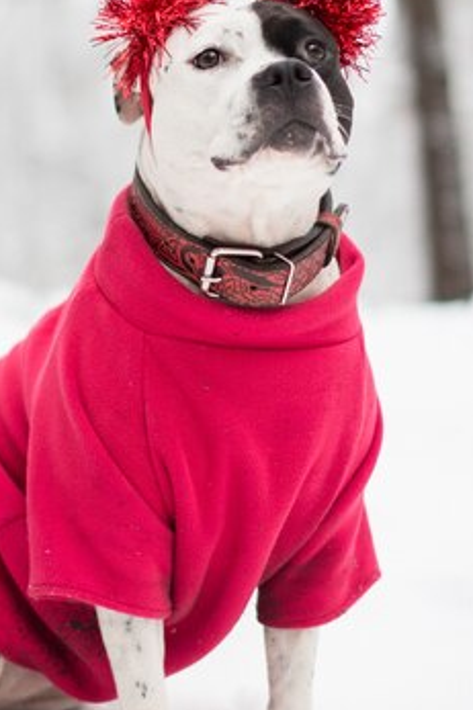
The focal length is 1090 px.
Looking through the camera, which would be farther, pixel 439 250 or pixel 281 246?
pixel 439 250

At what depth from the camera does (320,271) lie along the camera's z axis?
212 cm

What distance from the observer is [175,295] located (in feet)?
6.43

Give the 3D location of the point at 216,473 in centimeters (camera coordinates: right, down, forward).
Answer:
(-4, 21, 196)

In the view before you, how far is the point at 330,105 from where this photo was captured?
6.56 feet

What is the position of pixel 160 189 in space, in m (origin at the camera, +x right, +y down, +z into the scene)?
(-0.15, -0.32, 2.10)

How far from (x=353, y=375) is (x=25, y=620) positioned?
823mm

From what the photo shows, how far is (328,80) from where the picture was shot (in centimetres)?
213

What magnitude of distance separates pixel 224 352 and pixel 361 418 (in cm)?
32

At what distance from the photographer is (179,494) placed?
6.41ft

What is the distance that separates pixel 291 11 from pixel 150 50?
0.94 ft

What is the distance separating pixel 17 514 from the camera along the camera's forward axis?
221cm

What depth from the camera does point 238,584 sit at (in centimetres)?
210

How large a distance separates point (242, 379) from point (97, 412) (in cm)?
27

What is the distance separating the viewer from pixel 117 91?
2.21 m

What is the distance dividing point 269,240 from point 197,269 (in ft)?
0.50

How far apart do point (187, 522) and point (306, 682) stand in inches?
20.8

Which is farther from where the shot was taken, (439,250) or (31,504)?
(439,250)

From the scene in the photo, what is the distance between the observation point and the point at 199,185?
2038 millimetres

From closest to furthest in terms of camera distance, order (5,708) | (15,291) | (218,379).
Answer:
(218,379)
(5,708)
(15,291)

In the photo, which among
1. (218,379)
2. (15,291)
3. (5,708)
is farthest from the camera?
(15,291)

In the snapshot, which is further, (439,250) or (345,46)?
(439,250)

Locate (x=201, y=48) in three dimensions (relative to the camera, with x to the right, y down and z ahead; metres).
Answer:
(-0.07, -0.60, 2.07)
